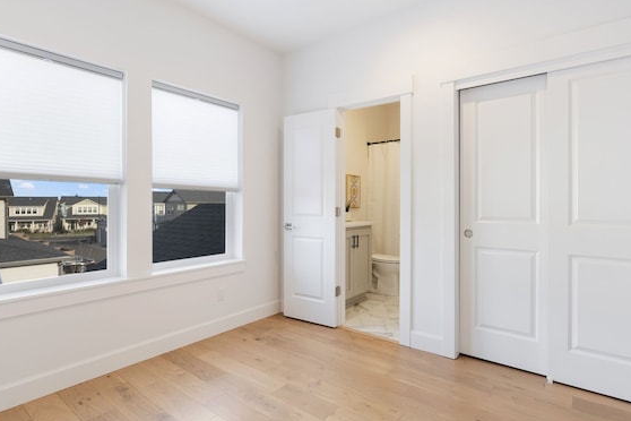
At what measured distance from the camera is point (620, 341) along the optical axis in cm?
218

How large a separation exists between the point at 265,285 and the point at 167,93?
2122 mm

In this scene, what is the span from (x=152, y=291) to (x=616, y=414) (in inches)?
124

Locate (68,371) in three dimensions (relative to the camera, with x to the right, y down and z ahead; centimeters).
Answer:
(-162, 106, 226)

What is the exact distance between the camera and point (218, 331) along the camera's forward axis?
3241 millimetres

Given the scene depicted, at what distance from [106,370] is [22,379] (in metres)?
0.49

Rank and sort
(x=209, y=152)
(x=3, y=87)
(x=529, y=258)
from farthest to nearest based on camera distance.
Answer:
(x=209, y=152), (x=529, y=258), (x=3, y=87)

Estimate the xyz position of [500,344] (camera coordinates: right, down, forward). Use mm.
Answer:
(1394, 1011, 2651)

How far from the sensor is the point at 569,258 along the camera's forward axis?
2.34 metres

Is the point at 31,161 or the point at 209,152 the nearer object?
the point at 31,161

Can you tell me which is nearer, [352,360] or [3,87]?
[3,87]

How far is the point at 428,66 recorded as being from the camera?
2899mm

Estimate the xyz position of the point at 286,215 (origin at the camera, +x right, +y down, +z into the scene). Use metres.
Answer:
(-0.32, 0.06, 3.78)

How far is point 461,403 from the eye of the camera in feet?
6.94

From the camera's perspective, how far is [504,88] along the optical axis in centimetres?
263

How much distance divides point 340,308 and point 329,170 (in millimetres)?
1391

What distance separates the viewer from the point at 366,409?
2048 mm

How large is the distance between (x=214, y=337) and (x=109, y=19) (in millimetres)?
2676

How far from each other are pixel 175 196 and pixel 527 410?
2.96m

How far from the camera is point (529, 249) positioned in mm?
2539

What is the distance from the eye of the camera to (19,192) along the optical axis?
220 centimetres

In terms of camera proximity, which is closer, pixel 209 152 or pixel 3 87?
pixel 3 87

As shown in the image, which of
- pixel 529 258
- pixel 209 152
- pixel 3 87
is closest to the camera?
pixel 3 87
